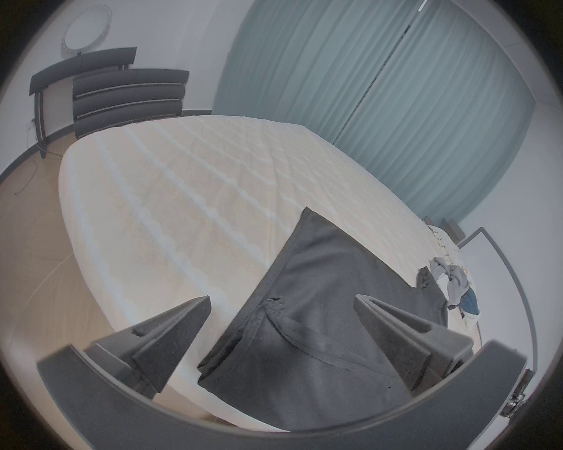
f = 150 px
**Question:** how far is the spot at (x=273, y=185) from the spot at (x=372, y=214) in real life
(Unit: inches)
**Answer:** About 14.7 inches, straight-line.

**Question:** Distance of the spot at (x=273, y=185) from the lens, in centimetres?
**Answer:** I'd estimate 31.7 centimetres.

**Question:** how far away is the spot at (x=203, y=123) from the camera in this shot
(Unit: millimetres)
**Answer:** Approximately 402 millimetres.

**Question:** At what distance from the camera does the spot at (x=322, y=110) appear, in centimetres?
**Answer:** Approximately 121.1 centimetres.

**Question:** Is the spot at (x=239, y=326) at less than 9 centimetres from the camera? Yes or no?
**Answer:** no

